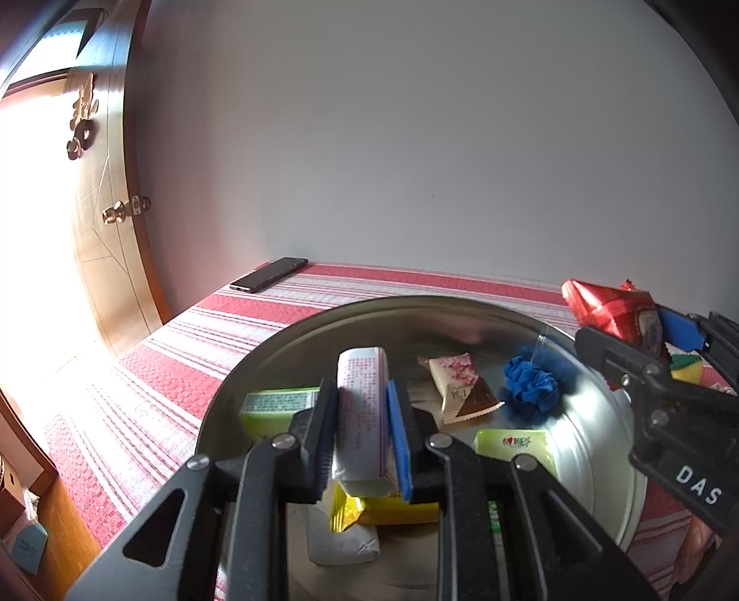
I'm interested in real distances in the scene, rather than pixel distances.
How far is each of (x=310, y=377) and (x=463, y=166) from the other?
404 mm

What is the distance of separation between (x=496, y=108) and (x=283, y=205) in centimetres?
44.8

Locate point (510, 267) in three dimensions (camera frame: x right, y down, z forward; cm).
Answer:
(26.6, -8.6, 45.1)

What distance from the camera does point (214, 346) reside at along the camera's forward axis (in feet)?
1.03

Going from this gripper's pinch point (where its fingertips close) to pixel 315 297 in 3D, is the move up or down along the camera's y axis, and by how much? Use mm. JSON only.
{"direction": "up", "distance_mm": 62}

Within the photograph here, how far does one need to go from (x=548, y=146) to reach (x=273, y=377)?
50.6 cm

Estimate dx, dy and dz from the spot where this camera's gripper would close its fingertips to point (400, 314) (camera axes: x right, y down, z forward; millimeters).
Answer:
(35, -36, 120)

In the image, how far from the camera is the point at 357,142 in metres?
0.43

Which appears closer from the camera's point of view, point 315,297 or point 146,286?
point 315,297

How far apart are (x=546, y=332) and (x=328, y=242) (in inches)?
17.42

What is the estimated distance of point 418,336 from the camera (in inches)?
9.94

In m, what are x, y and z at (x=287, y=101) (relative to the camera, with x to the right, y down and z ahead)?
(-0.145, -0.420, 0.424)

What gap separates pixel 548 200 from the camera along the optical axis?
1.214 ft

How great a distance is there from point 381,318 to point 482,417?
0.396ft

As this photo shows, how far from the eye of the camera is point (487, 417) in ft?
0.64

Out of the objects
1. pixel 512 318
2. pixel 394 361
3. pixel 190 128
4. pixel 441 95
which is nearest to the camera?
pixel 512 318

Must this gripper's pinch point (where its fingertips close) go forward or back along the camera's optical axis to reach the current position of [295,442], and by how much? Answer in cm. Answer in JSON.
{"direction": "back", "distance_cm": 5.5}

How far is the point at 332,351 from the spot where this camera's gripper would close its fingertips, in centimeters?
10.5

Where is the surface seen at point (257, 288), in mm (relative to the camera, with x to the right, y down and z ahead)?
(-176, -46, 458)

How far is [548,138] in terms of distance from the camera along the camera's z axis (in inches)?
12.51

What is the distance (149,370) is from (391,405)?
1.057 feet

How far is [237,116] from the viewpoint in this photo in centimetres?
46.5

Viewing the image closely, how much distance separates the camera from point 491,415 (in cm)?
19.7

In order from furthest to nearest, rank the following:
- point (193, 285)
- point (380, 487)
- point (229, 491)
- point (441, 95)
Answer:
point (193, 285) → point (441, 95) → point (380, 487) → point (229, 491)

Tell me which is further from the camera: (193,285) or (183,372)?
(193,285)

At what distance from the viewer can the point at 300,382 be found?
0.21m

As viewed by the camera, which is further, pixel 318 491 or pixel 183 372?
pixel 183 372
